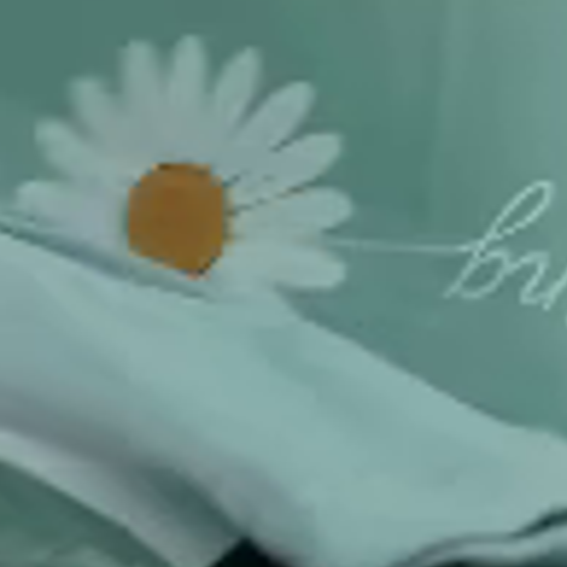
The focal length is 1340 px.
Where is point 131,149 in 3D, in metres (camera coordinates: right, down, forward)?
(-0.052, -0.046, 0.461)

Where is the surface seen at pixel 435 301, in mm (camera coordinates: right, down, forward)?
(49, 6, 427)

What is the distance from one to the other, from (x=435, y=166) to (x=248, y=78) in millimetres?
71

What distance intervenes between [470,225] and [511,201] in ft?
0.05

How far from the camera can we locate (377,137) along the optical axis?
0.43m

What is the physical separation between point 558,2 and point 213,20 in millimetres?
116

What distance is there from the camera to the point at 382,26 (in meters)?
0.43

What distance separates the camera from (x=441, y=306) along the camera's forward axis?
0.43 m

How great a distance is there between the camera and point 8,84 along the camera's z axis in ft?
1.56

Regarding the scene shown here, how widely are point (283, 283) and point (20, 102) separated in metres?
0.12

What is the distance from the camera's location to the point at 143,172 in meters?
0.46

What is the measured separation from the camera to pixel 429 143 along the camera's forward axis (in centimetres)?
42.8

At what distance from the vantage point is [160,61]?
1.505 ft

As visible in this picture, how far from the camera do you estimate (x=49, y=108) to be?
0.47m

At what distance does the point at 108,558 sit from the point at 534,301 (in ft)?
0.51

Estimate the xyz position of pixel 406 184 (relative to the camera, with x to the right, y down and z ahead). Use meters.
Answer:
(0.040, -0.032, 0.430)

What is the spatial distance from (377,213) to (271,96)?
54 millimetres

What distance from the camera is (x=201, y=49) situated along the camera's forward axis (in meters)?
0.45
